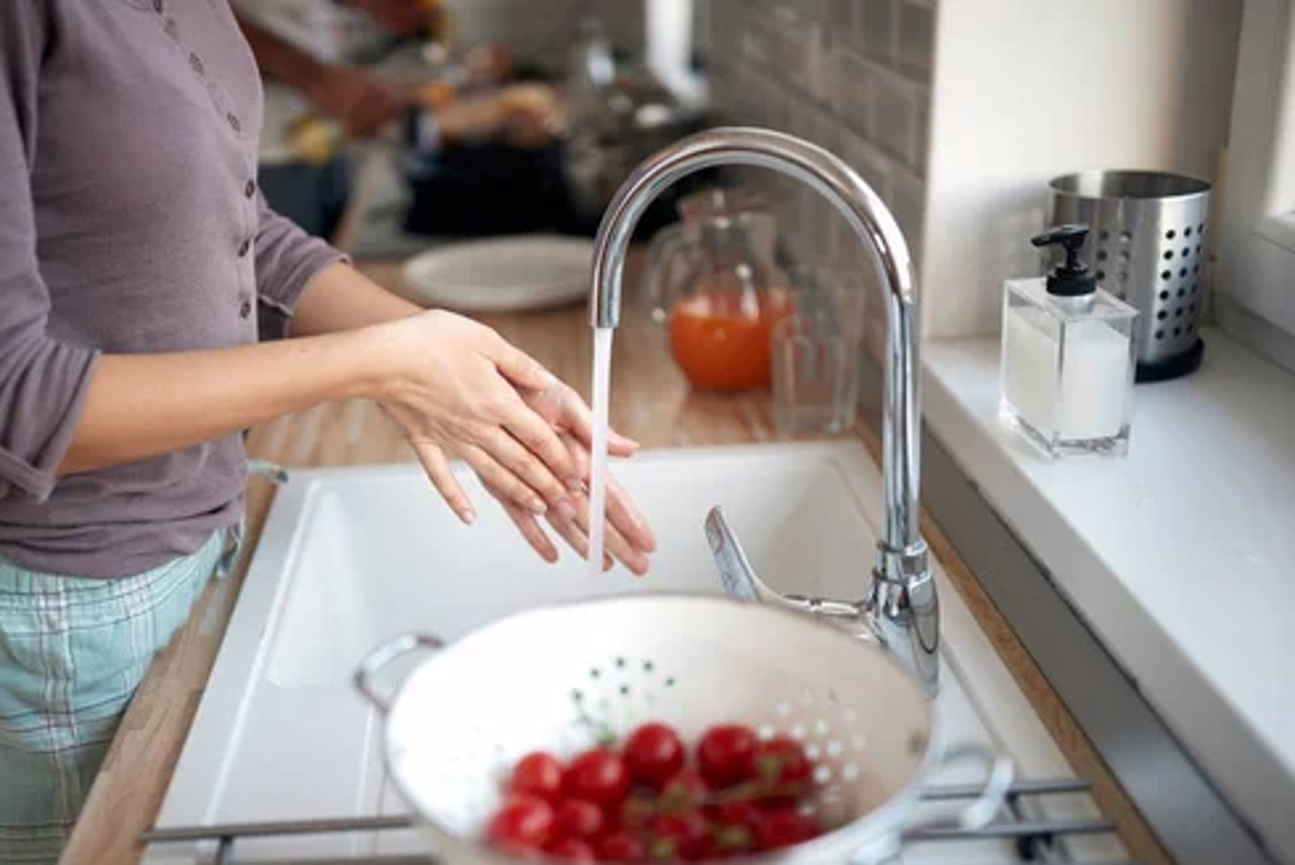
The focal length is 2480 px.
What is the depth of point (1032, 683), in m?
1.570
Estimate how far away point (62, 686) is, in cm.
166.0
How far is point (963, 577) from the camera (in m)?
1.703
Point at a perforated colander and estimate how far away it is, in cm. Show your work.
Pixel: (691, 697)
Edges: (384, 739), (1008, 776)
Size in the image = sqrt((1008 - 384)^2 + (776 - 739)^2) = 625 px
Physical size ≈ 34.5 cm
Distance from the camera = focal length * physical size / size in the image = 2480 * 34.5 / 625 = 136.9 cm
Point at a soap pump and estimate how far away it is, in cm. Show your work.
Pixel: (1066, 355)
Edges: (1058, 228), (1074, 451)
Size in the image = sqrt((1074 - 1058)^2 + (451 - 228)^2) = 224 px
Physical size ≈ 15.0 cm
Distance from the camera = focal length * physical size / size in the image = 2480 * 15.0 / 224 = 166.1 cm
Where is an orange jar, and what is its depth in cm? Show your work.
Pixel: (717, 289)
Edges: (712, 191), (725, 390)
Size in the image = sqrt((725 - 712)^2 + (390 - 191)^2) = 199 px
Physical size ≈ 17.1 cm
Distance from the camera = focal length * physical size / size in the image = 2480 * 17.1 / 199 = 213.1 cm
